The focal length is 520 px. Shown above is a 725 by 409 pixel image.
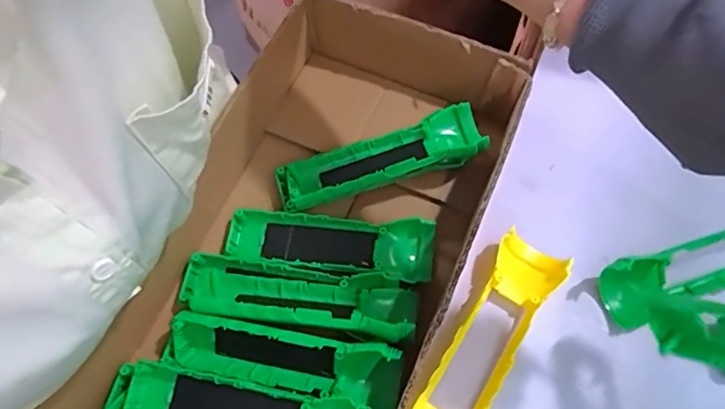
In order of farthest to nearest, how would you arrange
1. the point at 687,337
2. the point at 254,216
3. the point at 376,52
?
the point at 376,52 → the point at 254,216 → the point at 687,337

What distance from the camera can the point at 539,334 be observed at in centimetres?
37.6

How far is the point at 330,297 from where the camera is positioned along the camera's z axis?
404 mm

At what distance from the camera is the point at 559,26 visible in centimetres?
24.6

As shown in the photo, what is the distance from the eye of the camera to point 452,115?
441 mm

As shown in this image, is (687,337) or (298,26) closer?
(687,337)

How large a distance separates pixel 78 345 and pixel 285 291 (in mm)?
165

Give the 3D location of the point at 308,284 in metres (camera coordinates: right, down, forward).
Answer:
(-0.041, 0.062, 0.408)

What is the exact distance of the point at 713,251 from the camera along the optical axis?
39.9 centimetres

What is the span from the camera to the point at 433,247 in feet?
1.436

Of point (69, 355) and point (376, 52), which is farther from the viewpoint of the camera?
point (376, 52)

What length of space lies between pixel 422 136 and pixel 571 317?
185 mm

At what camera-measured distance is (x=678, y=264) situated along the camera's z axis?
0.402 metres

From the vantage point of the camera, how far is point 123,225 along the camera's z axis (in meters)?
0.257

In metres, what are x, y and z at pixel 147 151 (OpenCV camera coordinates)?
(-0.105, -0.026, 0.261)

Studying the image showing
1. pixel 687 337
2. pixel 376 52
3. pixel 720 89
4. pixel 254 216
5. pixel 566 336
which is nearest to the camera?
pixel 720 89

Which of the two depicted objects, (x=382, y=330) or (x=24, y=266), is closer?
(x=24, y=266)

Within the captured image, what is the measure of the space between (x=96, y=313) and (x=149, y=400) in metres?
0.130

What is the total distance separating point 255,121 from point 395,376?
246 mm

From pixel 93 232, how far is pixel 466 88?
1.087 ft

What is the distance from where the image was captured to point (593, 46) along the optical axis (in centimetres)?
23.7

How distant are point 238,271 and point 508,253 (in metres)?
0.211

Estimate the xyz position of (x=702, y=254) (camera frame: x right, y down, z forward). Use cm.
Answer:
(26.5, 3.9, 39.8)
